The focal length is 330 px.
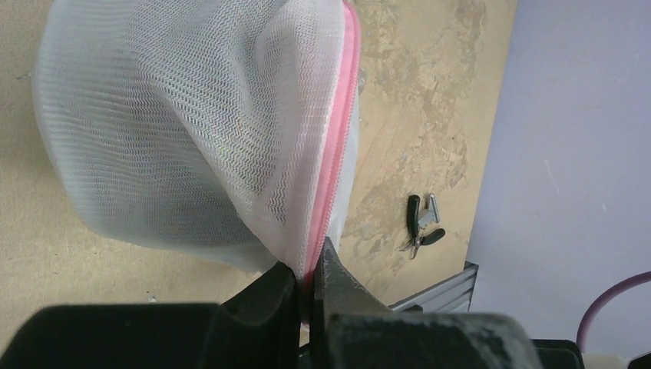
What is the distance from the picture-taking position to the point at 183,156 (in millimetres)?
110

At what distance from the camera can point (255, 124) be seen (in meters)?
0.107

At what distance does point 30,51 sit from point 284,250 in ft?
0.562

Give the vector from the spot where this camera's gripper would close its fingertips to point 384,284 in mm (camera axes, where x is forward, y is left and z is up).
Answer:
(285, -78, -101)

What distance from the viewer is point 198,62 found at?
0.346ft

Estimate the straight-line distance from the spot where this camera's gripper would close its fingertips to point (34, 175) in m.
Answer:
0.156

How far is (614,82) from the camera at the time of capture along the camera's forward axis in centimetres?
46.8

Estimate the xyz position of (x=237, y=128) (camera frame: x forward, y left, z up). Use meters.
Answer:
(0.105, 0.030, 0.019)

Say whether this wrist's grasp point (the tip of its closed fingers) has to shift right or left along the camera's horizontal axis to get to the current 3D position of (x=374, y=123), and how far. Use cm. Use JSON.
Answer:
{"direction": "right", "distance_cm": 5.4}

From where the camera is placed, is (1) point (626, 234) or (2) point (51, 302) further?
(1) point (626, 234)

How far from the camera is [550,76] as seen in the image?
52.1cm

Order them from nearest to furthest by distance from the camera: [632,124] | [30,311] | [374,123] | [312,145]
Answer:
[312,145] → [30,311] → [374,123] → [632,124]

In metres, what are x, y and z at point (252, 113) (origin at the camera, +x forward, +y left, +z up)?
(0.107, 0.025, 0.024)

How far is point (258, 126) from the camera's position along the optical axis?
0.107 m

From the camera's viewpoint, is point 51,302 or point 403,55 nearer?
point 51,302

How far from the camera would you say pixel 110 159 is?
11.6 centimetres

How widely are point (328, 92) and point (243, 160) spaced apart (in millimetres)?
34

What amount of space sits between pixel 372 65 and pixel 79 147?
0.273 m

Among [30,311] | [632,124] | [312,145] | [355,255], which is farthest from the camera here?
[632,124]

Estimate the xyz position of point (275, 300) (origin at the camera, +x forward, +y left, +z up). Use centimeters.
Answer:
(8.2, 1.4, -2.8)

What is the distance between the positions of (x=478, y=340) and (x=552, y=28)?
64.6 cm

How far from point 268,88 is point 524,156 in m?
0.568

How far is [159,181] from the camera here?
0.379ft

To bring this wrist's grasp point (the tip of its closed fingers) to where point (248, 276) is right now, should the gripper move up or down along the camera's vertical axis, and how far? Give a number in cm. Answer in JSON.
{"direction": "down", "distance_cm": 5.1}

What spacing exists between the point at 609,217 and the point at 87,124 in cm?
62.1

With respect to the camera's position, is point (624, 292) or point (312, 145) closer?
point (312, 145)

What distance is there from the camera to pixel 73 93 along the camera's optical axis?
0.372ft
